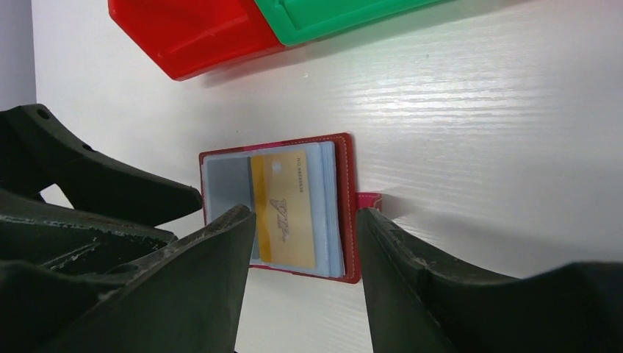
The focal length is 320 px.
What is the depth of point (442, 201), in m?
0.189
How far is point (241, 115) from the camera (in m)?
0.274
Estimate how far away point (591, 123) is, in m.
0.150
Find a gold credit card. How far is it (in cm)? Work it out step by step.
Position in the image: (278, 168)
Endpoints: (277, 153), (288, 265)
Size in the image = √((288 - 277)² + (265 - 153)²) = 113 px
Real size ≈ 8.6 cm
Depth = focal length · real size / size in the image = 320 · 8.6 / 113 = 24.4 cm
